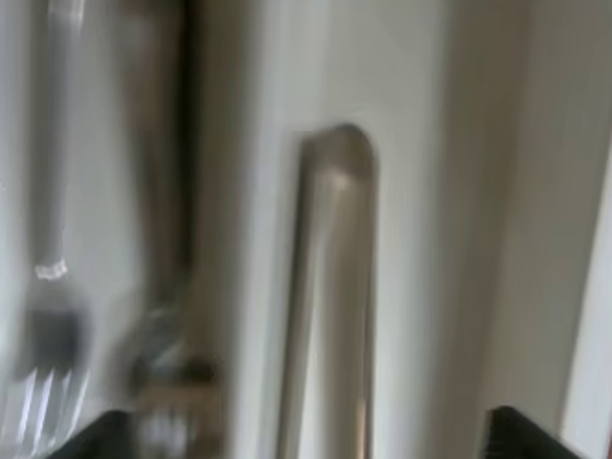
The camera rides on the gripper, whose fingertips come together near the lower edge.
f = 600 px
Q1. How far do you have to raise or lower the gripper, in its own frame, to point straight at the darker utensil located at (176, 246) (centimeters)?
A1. Down: 2.7 cm

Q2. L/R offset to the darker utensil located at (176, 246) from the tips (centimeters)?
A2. Left: 4.8 cm

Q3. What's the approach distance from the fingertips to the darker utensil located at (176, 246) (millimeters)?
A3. Around 116 mm

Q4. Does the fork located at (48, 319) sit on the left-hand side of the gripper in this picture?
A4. Yes

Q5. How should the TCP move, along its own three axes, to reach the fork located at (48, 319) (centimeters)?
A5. Left: 9.6 cm; down: 5.2 cm; forward: 10.8 cm

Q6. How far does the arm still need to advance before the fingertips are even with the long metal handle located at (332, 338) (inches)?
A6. Around 4.3 in

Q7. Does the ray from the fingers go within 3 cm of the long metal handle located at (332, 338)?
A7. No

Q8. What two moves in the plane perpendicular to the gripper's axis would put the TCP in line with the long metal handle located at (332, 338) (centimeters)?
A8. Right: 0.7 cm; down: 6.2 cm

